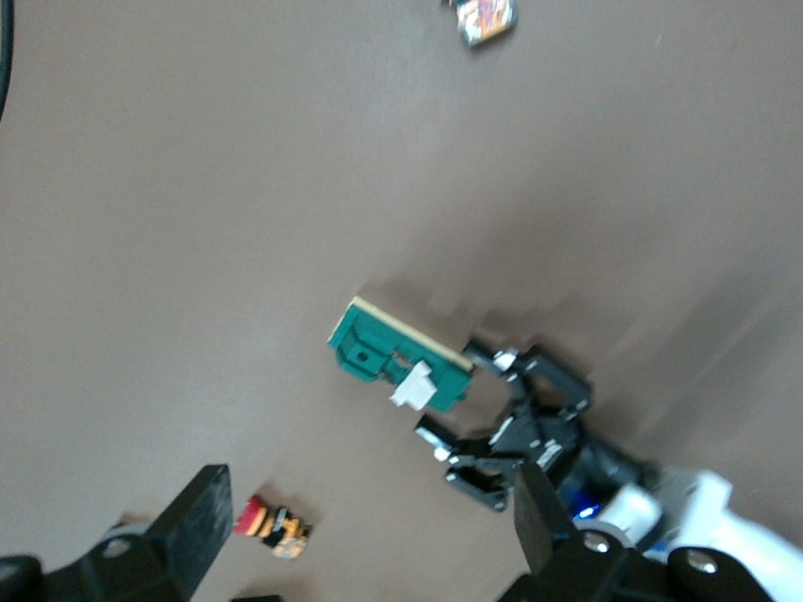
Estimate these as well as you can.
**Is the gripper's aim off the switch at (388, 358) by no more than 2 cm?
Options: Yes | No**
Yes

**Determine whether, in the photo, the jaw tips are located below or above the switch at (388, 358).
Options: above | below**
below

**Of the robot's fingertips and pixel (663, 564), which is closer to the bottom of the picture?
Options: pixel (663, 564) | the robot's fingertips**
pixel (663, 564)

